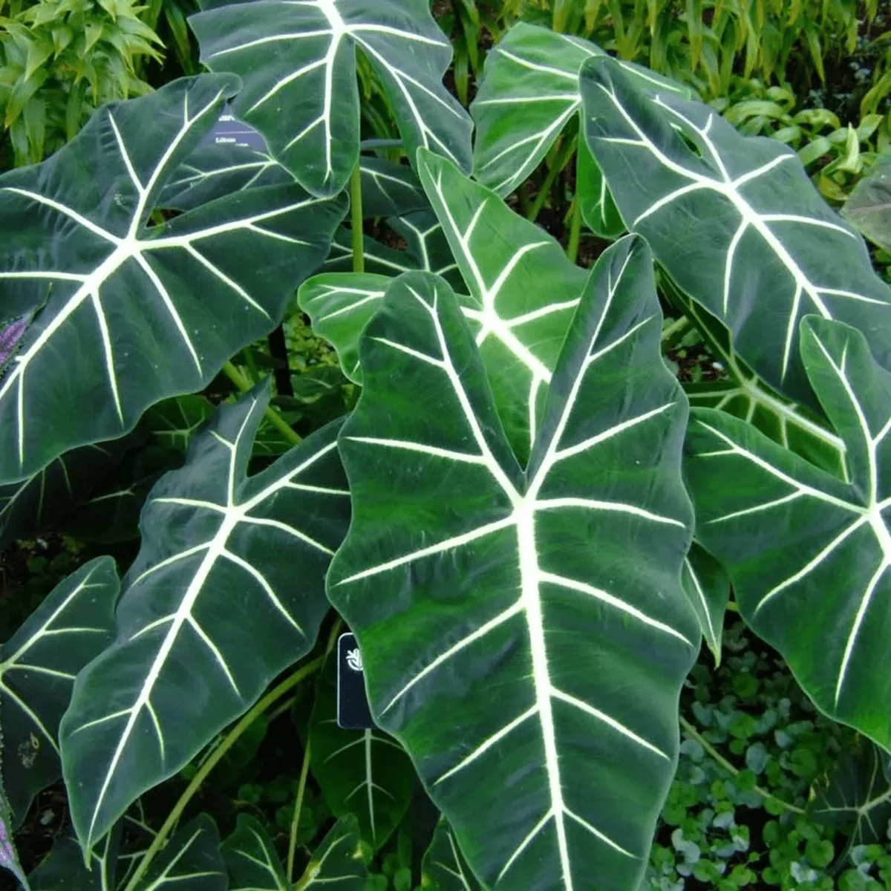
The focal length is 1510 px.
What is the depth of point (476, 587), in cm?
99.7
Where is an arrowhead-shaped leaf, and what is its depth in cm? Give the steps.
Pixel: (204, 609)
Opposite edges: (79, 837), (333, 424)
Size in the image = sqrt((333 - 79)^2 + (837 - 424)^2) = 485 px
Real size: about 35.6 cm
Distance = focal length * real size / size in the image = 1510 * 35.6 / 485 = 110.8 cm
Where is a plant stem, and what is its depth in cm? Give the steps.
Pixel: (298, 812)
Opposite edges: (289, 880), (308, 739)
Size in the image = sqrt((308 - 289)^2 + (880 - 739)^2) = 142 px
Real size: about 12.4 cm
Distance = focal length * real size / size in the image = 1510 * 12.4 / 142 = 131.9 cm
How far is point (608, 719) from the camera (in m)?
0.946
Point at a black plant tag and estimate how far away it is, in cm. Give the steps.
Pixel: (351, 686)
Opposite edges: (346, 633), (356, 729)
Size in the image = sqrt((356 - 346)^2 + (729 - 633)^2) = 97 px
Real size: about 7.4 cm
Distance = focal length * real size / size in the image = 1510 * 7.4 / 97 = 115.2 cm
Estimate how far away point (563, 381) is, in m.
1.026
